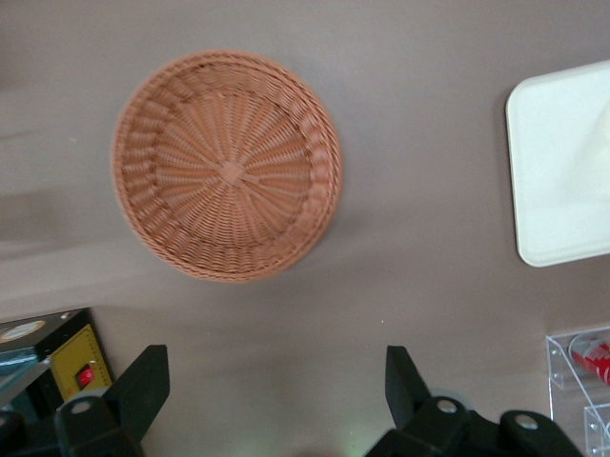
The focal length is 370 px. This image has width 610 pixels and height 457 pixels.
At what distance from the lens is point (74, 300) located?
572 mm

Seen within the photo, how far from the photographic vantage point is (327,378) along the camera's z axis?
601 mm

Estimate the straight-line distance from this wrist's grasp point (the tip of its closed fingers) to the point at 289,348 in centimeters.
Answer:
44.5

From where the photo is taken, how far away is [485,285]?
1.845 feet

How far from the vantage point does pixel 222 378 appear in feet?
1.977

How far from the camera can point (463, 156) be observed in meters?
0.518

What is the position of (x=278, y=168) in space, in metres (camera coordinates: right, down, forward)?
(-0.040, -0.090, 0.510)

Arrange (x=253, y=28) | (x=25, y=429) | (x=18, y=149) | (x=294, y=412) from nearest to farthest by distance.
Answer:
1. (x=25, y=429)
2. (x=253, y=28)
3. (x=18, y=149)
4. (x=294, y=412)

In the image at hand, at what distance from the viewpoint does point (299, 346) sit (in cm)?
58.8

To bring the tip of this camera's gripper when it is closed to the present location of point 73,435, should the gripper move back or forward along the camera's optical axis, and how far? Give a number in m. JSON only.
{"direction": "back", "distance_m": 0.071}

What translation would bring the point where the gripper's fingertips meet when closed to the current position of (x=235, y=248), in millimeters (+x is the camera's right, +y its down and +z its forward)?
(-91, -30, 367)

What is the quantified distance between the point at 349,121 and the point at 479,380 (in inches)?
18.24

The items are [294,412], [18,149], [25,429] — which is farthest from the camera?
[294,412]

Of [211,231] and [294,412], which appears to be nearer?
[211,231]

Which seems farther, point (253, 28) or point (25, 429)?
point (253, 28)

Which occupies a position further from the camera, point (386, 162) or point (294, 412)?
point (294, 412)

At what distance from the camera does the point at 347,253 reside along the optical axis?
1.810 feet

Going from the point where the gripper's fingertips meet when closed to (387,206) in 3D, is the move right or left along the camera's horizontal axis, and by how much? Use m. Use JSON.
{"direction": "right", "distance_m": 0.128}

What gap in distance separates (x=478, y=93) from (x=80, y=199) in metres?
0.581

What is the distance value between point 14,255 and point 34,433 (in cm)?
58.5

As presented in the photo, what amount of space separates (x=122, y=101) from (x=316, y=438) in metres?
0.609

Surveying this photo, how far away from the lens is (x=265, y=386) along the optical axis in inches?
23.81

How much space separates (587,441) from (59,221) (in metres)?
0.916

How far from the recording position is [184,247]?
51.8 centimetres

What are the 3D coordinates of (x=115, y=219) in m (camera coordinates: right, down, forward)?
(-0.282, -0.021, 0.541)

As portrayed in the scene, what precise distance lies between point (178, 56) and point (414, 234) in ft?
1.343

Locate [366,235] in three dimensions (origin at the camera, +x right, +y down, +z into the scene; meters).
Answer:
(0.087, 0.003, 0.545)
